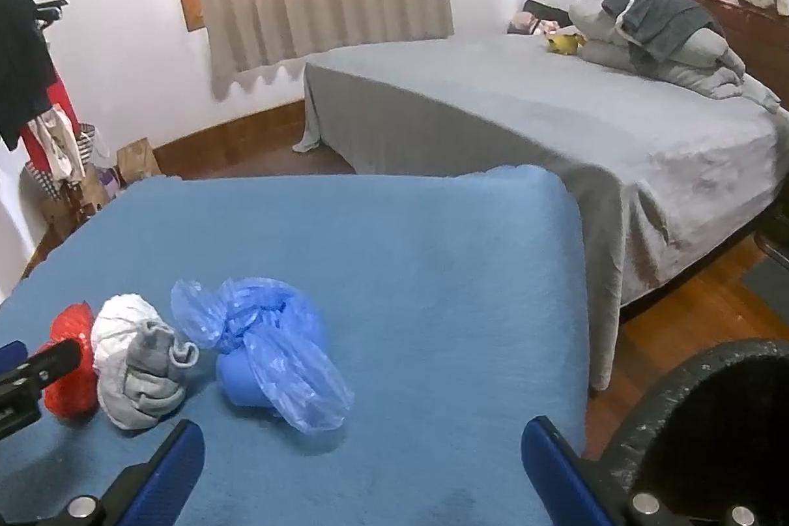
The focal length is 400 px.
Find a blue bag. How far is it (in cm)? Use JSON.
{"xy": [262, 326], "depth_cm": 20.0}
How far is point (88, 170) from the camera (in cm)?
162.4
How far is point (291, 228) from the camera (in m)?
0.342
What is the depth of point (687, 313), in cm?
81.4
